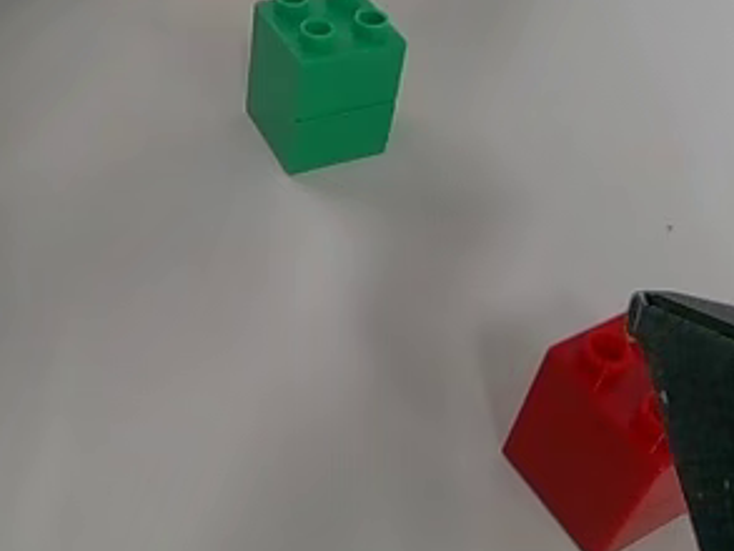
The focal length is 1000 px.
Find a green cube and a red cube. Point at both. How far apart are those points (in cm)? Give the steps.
Green cube: at (326, 51), depth: about 25.8 cm
Red cube: at (587, 442), depth: about 19.4 cm
Difference across the image: about 10.1 cm
Depth difference = 25.8 - 19.4 = 6.4 cm
Distance = sqrt(difference across the image^2 + depth difference^2) = sqrt(10.1^2 + 6.4^2) = 12.0 cm
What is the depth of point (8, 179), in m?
0.271
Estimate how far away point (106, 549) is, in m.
0.198
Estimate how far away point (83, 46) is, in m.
0.314
